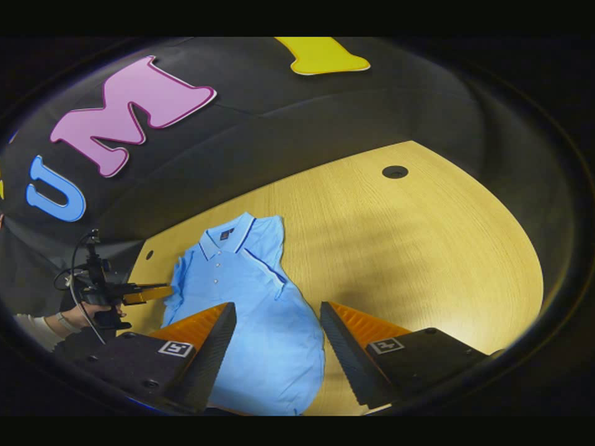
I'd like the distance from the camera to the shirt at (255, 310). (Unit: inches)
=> It's about 12.0 inches away.
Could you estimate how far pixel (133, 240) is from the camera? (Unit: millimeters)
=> Its depth is about 611 millimeters.
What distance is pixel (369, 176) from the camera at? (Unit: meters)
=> Its depth is about 0.420 meters.
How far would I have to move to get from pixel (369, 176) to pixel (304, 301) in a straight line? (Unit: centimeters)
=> About 32.8 centimeters.
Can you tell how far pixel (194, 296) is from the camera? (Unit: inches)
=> Its depth is about 15.1 inches.
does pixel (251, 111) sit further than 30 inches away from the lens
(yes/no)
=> No.
